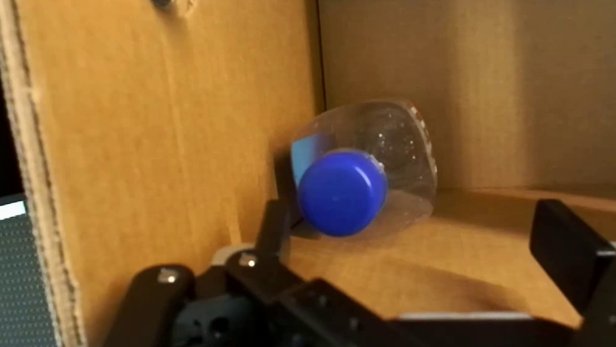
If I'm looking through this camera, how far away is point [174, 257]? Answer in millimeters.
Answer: 143 millimeters.
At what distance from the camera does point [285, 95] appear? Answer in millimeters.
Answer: 253 millimeters.
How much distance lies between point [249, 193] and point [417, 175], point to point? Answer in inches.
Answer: 3.2 inches.
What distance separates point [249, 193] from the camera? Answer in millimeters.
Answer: 200 millimeters.
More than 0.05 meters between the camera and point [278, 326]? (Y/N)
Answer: Y.
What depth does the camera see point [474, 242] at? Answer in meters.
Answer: 0.207 meters.
